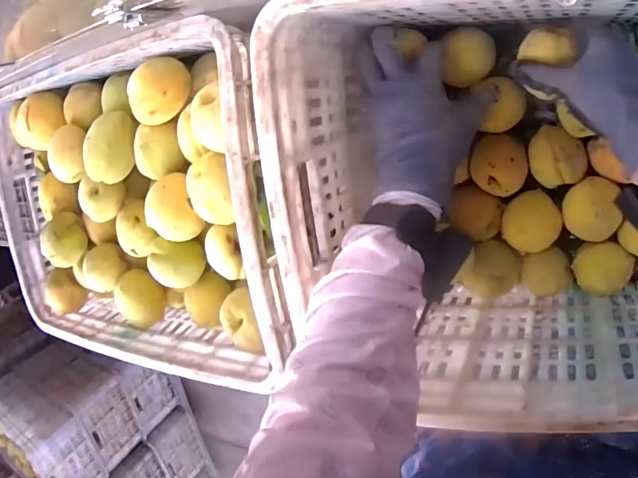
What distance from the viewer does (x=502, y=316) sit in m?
0.519

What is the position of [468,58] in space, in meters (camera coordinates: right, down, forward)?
(0.152, -0.192, 0.477)

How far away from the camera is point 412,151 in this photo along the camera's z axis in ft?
1.346

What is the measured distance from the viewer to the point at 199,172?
1.512 ft

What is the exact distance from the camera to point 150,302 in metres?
0.625

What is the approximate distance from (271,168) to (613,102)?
10.96 inches

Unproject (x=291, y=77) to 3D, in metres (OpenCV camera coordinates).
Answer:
(-0.027, -0.128, 0.386)

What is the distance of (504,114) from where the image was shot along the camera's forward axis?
488mm

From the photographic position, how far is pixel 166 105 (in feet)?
1.580

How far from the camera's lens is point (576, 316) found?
480 millimetres

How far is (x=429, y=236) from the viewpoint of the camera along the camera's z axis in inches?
16.14

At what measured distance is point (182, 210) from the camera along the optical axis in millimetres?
509

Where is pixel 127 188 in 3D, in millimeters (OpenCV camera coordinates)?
(-251, -56, 594)
